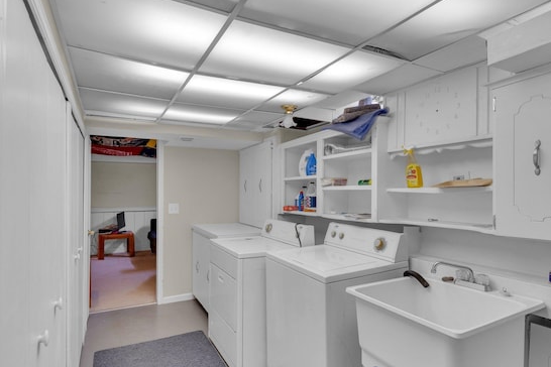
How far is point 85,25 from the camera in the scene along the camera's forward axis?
4.61 feet

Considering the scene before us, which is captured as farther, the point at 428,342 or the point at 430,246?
the point at 430,246

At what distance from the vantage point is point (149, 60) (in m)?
1.78

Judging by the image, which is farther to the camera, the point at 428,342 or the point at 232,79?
the point at 232,79

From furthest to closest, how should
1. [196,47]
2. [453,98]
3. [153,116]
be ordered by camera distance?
[153,116], [453,98], [196,47]

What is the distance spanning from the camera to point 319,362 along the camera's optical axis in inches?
69.4

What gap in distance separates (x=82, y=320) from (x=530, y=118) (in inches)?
138

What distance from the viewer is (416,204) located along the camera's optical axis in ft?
7.47

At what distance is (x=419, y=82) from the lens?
215cm

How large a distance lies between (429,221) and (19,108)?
2.14 metres

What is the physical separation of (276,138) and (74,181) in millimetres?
2027

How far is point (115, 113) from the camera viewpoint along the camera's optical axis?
2912 mm

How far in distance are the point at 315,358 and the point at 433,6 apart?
73.6 inches

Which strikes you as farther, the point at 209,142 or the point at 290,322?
the point at 209,142

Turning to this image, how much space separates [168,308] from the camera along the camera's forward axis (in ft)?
12.0

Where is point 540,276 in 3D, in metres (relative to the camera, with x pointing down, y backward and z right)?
(0.49, -1.63, 1.38)

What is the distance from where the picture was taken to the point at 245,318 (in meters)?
2.34

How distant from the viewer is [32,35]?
1.00 metres

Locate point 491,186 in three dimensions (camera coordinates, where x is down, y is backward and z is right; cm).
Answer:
(2, -166, 114)

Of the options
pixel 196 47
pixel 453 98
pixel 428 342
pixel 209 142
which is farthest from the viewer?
pixel 209 142

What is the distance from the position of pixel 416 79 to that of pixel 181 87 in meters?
1.61

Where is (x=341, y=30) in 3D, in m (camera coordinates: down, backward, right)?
(-0.72, -1.49, 0.31)

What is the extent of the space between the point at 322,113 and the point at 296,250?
4.61 feet
